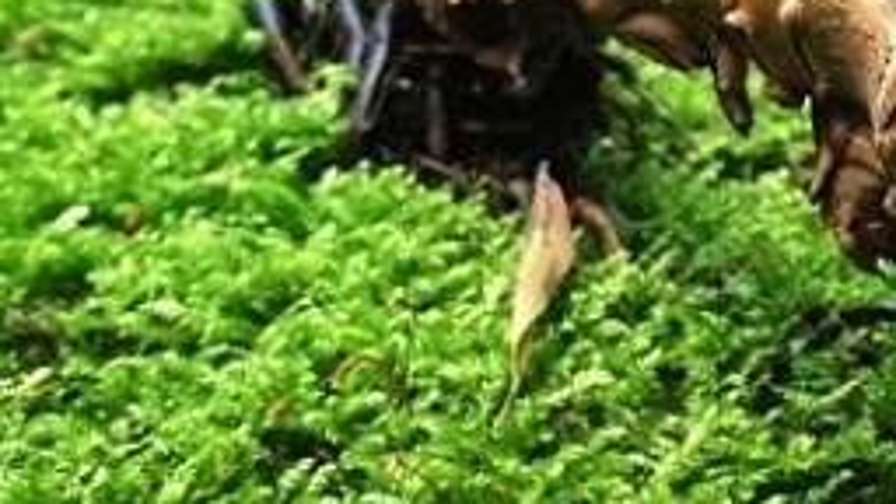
### Estimate the physical length of the fallen leaf @ 540,267 from the picture. In m, please.
0.028 m

### will need to grip the fallen leaf @ 540,267, how wide is it
In m, please.
0.006 m

### The fallen leaf @ 540,267 is how far from the camera in m?
0.362 m

